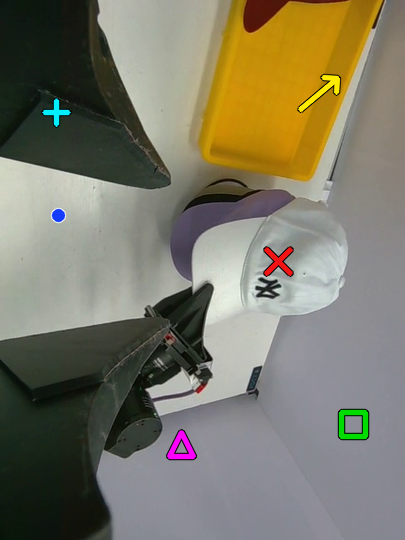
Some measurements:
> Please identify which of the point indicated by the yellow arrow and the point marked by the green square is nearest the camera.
The point indicated by the yellow arrow.
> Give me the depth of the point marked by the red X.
Approximately 46.3cm.
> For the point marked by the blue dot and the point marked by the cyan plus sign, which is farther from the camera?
The point marked by the blue dot.
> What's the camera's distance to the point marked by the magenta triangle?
Approximately 92.8cm.
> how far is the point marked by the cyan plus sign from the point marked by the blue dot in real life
Approximately 52.4cm.
